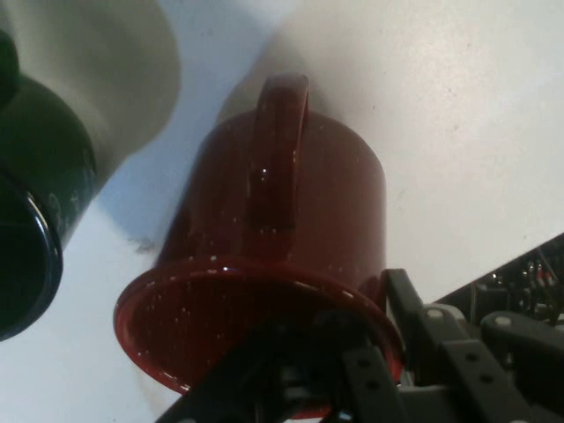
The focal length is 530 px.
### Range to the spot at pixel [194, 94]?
~24.0 centimetres.

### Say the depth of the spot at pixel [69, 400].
~33.1 centimetres.

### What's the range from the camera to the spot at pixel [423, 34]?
~23.2 centimetres.

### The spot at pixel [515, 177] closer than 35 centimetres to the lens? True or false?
True.

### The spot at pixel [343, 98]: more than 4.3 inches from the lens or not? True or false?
True.

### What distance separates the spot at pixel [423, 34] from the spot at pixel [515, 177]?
~8.9 centimetres.

